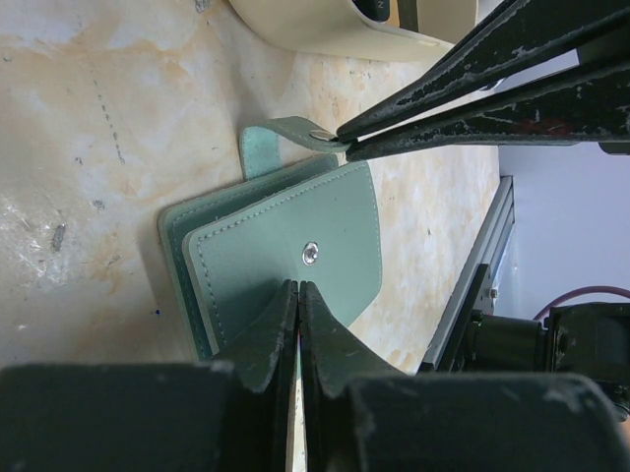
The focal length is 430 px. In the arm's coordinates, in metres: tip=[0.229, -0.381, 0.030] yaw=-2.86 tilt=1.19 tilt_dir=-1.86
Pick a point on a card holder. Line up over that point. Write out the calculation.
Card holder: pixel (286, 236)
Spot straight below the gripper: (255, 287)
Gap right in the image ≈ -0.003 m
Gap up in the image ≈ 0.019 m
Image right, in the arm's axes = (cos(yaw), sin(yaw)) = (cos(-2.86), sin(-2.86)) = (-0.961, -0.278)
Image up, in the arm's axes = (-sin(yaw), cos(yaw)) = (0.278, -0.961)
Move = gap right × image right + gap up × image up = -0.003 × (-0.961, -0.278) + 0.019 × (0.278, -0.961) = (0.008, -0.017) m
New position = tip + move = (0.229, -0.381) + (0.008, -0.017) = (0.237, -0.398) m
Distance to move = √(0.008² + (-0.017)²) = 0.019 m
Already lined up (within 0.02 m)? 0.019 < 0.02, so yes
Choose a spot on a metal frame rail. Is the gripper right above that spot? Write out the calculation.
Metal frame rail: pixel (469, 271)
Spot straight below the gripper: (255, 287)
Gap right in the image ≈ 0.334 m
Gap up in the image ≈ -0.007 m (measured in the arm's xy plane; from this camera angle, the point appears above the landing spot)
Image right, in the arm's axes = (cos(yaw), sin(yaw)) = (cos(-2.86), sin(-2.86)) = (-0.961, -0.278)
Image up, in the arm's axes = (-sin(yaw), cos(yaw)) = (0.278, -0.961)
Move = gap right × image right + gap up × image up = 0.334 × (-0.961, -0.278) + (-0.007) × (0.278, -0.961) = (-0.323, -0.086) m
New position = tip + move = (0.229, -0.381) + (-0.323, -0.086) = (-0.094, -0.467) m
Distance to move = √((-0.323)² + (-0.086)²) = 0.334 m
Lined up (within 0.02 m)? 0.334 ≥ 0.02, so no
